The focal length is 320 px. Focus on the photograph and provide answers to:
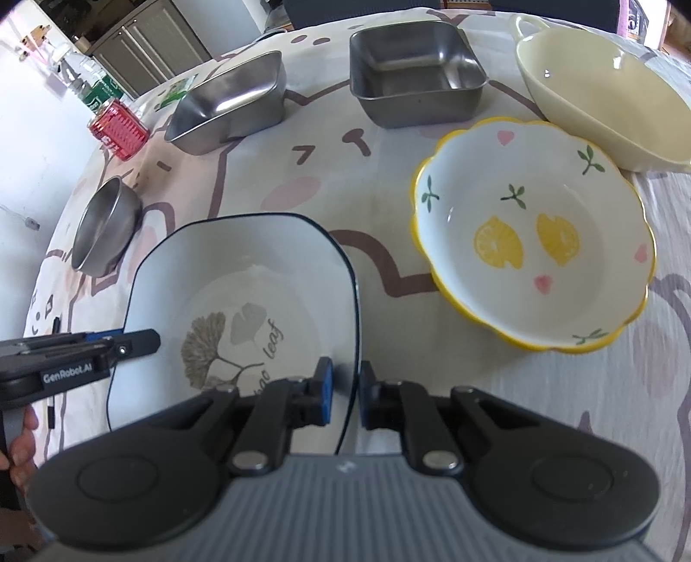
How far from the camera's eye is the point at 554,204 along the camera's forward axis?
6.86 inches

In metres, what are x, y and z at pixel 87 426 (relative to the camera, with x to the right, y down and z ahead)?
(-0.255, 0.131, 0.220)

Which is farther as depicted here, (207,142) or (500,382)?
(207,142)

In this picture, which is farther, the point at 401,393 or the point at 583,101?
the point at 583,101

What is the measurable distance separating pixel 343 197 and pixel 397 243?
5.5cm

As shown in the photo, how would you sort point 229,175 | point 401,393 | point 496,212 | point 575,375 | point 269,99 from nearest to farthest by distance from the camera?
point 401,393 → point 575,375 → point 496,212 → point 269,99 → point 229,175

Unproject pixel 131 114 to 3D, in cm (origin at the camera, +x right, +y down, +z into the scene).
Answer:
(-28.5, -23.8, 30.6)

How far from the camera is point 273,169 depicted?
0.816ft

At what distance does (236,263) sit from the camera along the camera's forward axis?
171 millimetres

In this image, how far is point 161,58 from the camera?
1601 millimetres

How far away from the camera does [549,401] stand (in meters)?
0.143

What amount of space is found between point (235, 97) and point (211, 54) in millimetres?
2116

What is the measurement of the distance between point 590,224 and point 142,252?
14.55 inches

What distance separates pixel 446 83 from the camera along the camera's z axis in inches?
9.31

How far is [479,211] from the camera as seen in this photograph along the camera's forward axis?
0.190 meters

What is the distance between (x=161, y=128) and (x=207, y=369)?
1.191 feet

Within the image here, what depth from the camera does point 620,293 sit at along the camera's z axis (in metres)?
0.138
